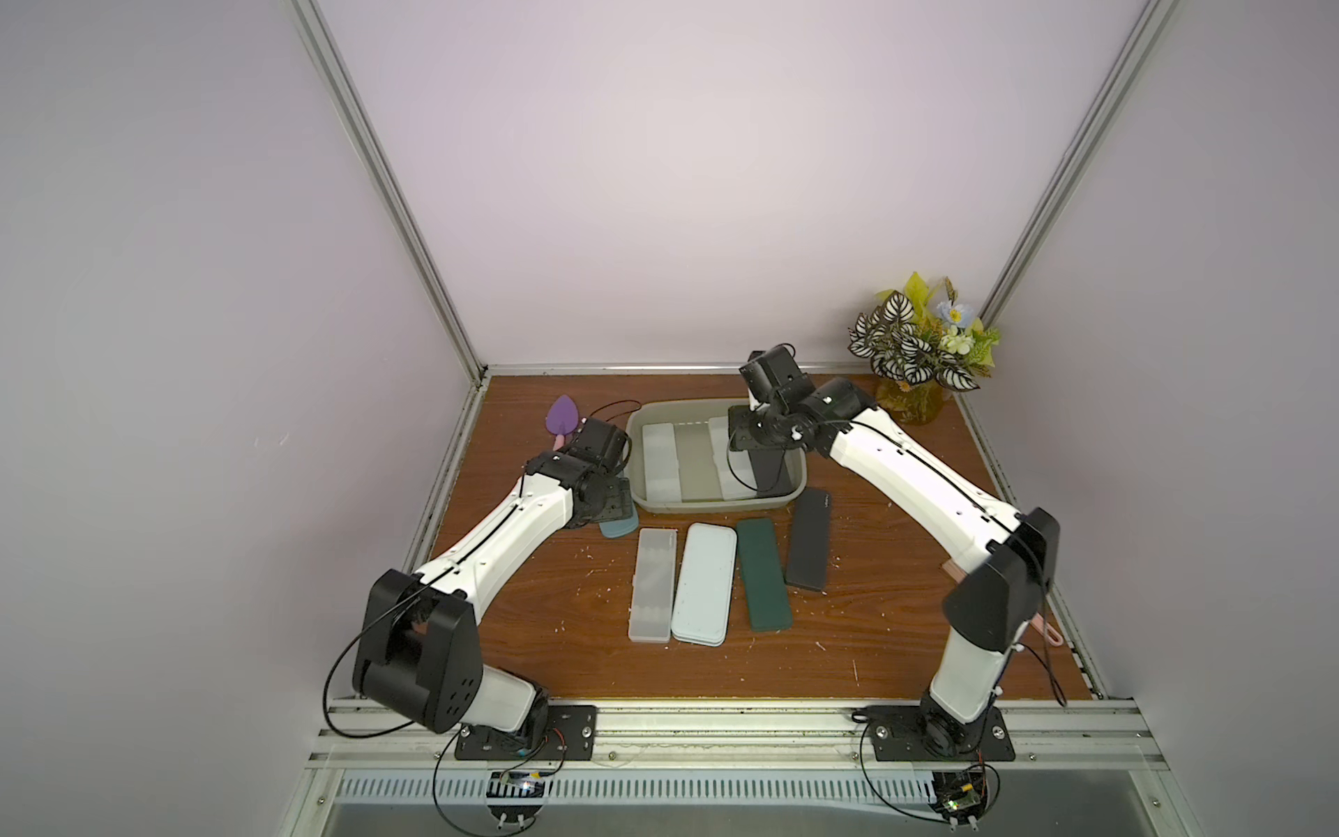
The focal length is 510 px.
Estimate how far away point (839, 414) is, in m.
0.554
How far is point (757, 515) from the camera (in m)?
0.983
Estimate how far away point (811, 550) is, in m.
0.939
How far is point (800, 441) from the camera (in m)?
0.579
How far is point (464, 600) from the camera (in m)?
0.444
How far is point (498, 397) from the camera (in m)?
1.216
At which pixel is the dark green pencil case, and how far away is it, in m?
(761, 558), 0.902 m
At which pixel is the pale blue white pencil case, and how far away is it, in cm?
(708, 567), 88.8 cm
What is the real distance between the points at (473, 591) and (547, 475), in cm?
17.0
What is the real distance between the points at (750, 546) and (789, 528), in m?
0.086
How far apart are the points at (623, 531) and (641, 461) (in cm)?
15.2
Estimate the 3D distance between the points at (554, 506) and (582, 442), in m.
0.137
